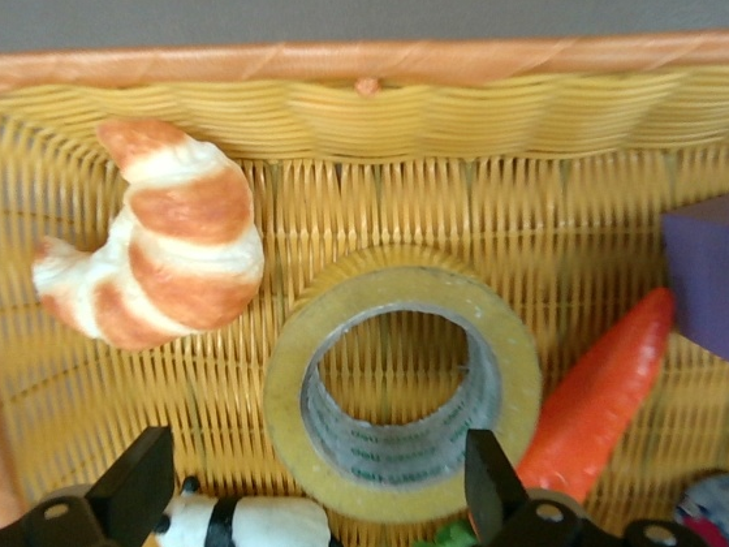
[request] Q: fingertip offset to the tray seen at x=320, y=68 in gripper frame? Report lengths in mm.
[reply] 0 mm to the right, 128 mm up, 14 mm forward
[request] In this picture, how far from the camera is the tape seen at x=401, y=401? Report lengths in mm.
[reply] 258 mm
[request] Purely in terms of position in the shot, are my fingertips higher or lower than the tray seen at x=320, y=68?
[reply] lower
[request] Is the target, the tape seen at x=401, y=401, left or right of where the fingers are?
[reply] right
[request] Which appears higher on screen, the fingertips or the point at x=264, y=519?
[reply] the fingertips
